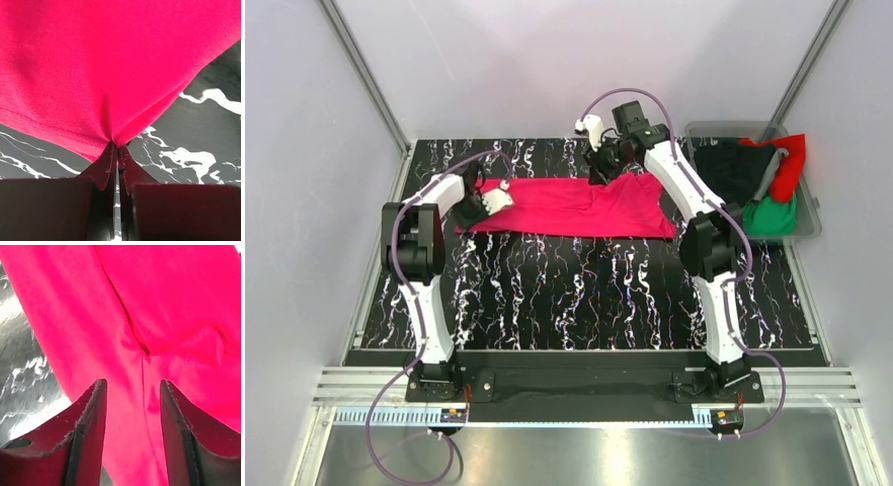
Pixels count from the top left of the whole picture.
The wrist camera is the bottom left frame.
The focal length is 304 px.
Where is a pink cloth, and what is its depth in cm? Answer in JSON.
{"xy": [156, 259], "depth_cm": 28.2}
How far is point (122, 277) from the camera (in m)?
0.28
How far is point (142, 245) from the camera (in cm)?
28.2
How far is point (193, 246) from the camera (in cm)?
28.1
